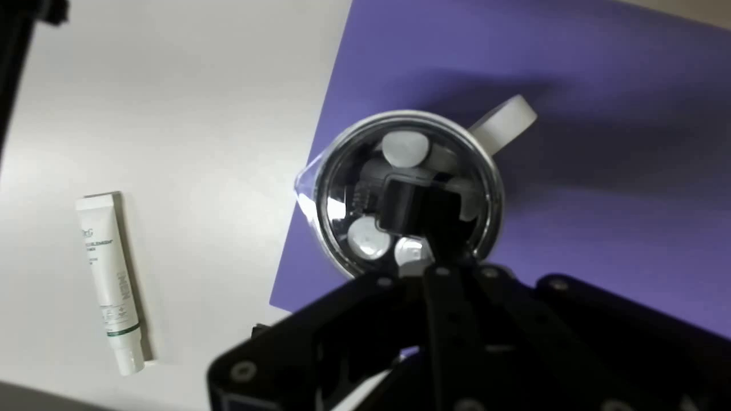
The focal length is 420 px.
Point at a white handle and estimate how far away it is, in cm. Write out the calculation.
Location: (505, 122)
Edge pixels: (492, 109), (515, 138)
Size in the image = sqrt((515 - 492)^2 + (138 - 109)^2) = 37 px
True size ≈ 1.8 cm
Distance = focal length * true size / size in the image = 420 * 1.8 / 37 = 20.4 cm
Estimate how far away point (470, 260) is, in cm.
14.0
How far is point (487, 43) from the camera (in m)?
0.26
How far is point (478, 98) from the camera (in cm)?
26.5
